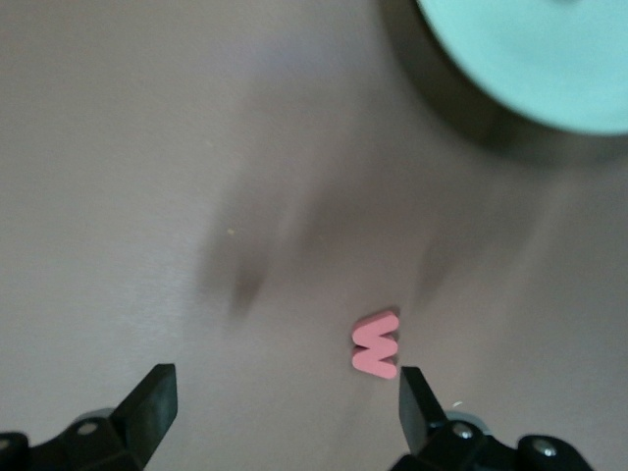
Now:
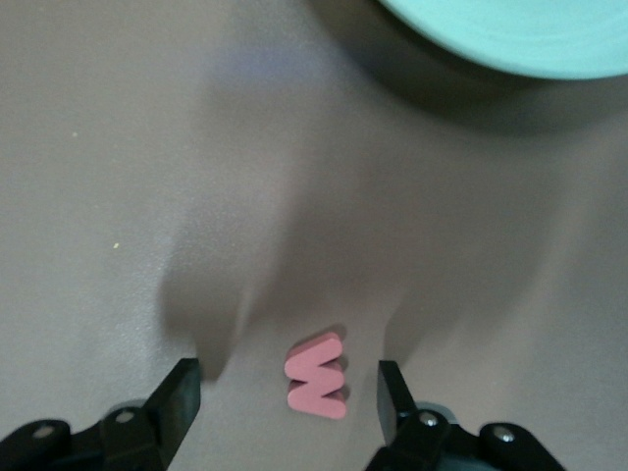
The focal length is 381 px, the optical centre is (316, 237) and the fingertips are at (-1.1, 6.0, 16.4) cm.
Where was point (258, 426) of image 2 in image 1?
[325, 380]
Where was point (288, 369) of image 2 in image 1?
[355, 337]
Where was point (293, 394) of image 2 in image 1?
[357, 357]
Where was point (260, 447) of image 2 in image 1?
[325, 398]
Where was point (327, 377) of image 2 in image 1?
[384, 345]
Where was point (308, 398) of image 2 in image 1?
[368, 361]
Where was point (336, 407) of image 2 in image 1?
[388, 369]
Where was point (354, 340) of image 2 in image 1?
[406, 318]
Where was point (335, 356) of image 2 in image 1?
[392, 329]
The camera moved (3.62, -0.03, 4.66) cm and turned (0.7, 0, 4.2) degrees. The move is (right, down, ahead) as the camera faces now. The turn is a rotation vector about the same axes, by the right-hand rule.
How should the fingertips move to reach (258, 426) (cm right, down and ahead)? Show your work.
In image 1: (325, 380)
Lens distortion: small
Without the rotation = (325, 380) rotated by (-0.7, 0, -4.2) degrees = (336, 384)
Parallax in x = 336 - 258 = 78 px
Pixels from centre = 336 - 316 = 20 px
Depth = (focal length × move right - pixels from centre × move ahead) / parallax = (381 × 3.62 - 20 × 4.66) / 78 = (1379.22 - 93.2) / 78 = 1286.02 / 78 = 16.5 cm
Right of the camera = (x - centre x) × depth / focal length = (258 - 316) × 16.5 / 381 = -2.5 cm
Down from the camera = (y - centre y) × depth / focal length = (426 - 237) × 16.5 / 381 = 8.2 cm
Offset = (right, down, depth) - fingertips = (-2.5, 8.2, 16.5) - (-1.1, 6.0, 16.4) = (-1.4, 2.2, 0.1) cm
Would closing now pinch that exact spot? no
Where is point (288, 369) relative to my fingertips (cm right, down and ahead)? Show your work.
In image 1: (355, 337)
Lens distortion: small
Without the rotation = (355, 337) rotated by (-0.7, 0, -4.2) degrees = (363, 339)
Parallax in x = 363 - 288 = 75 px
Pixels from centre = 363 - 316 = 47 px
Depth = (focal length × move right - pixels from centre × move ahead) / parallax = (381 × 3.62 - 47 × 4.66) / 75 = (1379.22 - 219.02) / 75 = 1160.2 / 75 = 15.5 cm
Right of the camera = (x - centre x) × depth / focal length = (288 - 316) × 15.5 / 381 = -1.1 cm
Down from the camera = (y - centre y) × depth / focal length = (369 - 237) × 15.5 / 381 = 5.4 cm
Offset = (right, down, depth) - fingertips = (-1.1, 5.4, 15.5) - (-1.1, 6.0, 16.4) = (0.0, -0.6, -0.9) cm
Would closing now pinch that exact spot? yes
